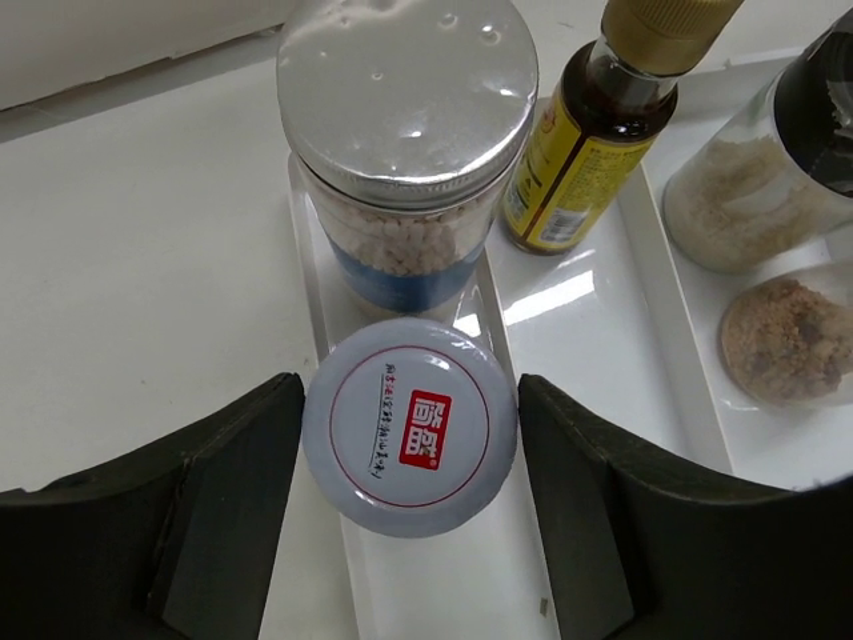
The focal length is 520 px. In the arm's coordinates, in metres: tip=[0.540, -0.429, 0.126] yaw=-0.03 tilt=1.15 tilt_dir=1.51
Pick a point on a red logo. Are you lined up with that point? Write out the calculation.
Red logo: at (428, 416)
Where the gripper would land if lowered vertically: (409, 384)
Error right in the image ≈ 0.005 m
Error up in the image ≈ -0.010 m
Image right, in the arm's axes = (cos(yaw), sin(yaw)) = (cos(-0.03), sin(-0.03)) = (1.000, -0.030)
Image up, in the arm's axes = (-sin(yaw), cos(yaw)) = (0.030, 1.000)
Move = error right × image right + error up × image up = 0.005 × (1.000, -0.030) + (-0.010) × (0.030, 1.000) = (0.005, -0.010) m
Target = tip + move = (0.540, -0.429) + (0.005, -0.010) = (0.545, -0.439) m
Distance to move = √(0.005² + (-0.010)²) = 0.011 m
Lined up (within 0.02 m)? 0.011 < 0.02, so yes
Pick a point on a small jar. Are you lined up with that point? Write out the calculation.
Small jar: at (407, 99)
Where the gripper would land if lowered vertically: (409, 384)
Error right in the image ≈ -0.002 m
Error up in the image ≈ 0.051 m
Image right, in the arm's axes = (cos(yaw), sin(yaw)) = (cos(-0.03), sin(-0.03)) = (1.000, -0.030)
Image up, in the arm's axes = (-sin(yaw), cos(yaw)) = (0.030, 1.000)
Move = error right × image right + error up × image up = -0.002 × (1.000, -0.030) + 0.051 × (0.030, 1.000) = (0.000, 0.051) m
Target = tip + move = (0.540, -0.429) + (0.000, 0.051) = (0.540, -0.378) m
Distance to move = √(0.000² + 0.051²) = 0.051 m
Lined up (within 0.02 m)? 0.051 ≥ 0.02, so no
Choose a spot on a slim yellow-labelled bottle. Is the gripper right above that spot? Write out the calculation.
Slim yellow-labelled bottle: at (615, 99)
Where the gripper would land if lowered vertically: (409, 384)
Error right in the image ≈ 0.061 m
Error up in the image ≈ 0.082 m
Image right, in the arm's axes = (cos(yaw), sin(yaw)) = (cos(-0.03), sin(-0.03)) = (1.000, -0.030)
Image up, in the arm's axes = (-sin(yaw), cos(yaw)) = (0.030, 1.000)
Move = error right × image right + error up × image up = 0.061 × (1.000, -0.030) + 0.082 × (0.030, 1.000) = (0.063, 0.080) m
Target = tip + move = (0.540, -0.429) + (0.063, 0.080) = (0.603, -0.349) m
Distance to move = √(0.063² + 0.080²) = 0.102 m
Lined up (within 0.02 m)? 0.102 ≥ 0.02, so no
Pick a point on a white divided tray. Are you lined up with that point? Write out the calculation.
White divided tray: at (780, 447)
Where the gripper would land if lowered vertically: (409, 384)
Error right in the image ≈ 0.179 m
Error up in the image ≈ -0.016 m
Image right, in the arm's axes = (cos(yaw), sin(yaw)) = (cos(-0.03), sin(-0.03)) = (1.000, -0.030)
Image up, in the arm's axes = (-sin(yaw), cos(yaw)) = (0.030, 1.000)
Move = error right × image right + error up × image up = 0.179 × (1.000, -0.030) + (-0.016) × (0.030, 1.000) = (0.179, -0.021) m
Target = tip + move = (0.540, -0.429) + (0.179, -0.021) = (0.719, -0.450) m
Distance to move = √(0.179² + (-0.021)²) = 0.180 m
Lined up (within 0.02 m)? 0.180 ≥ 0.02, so no
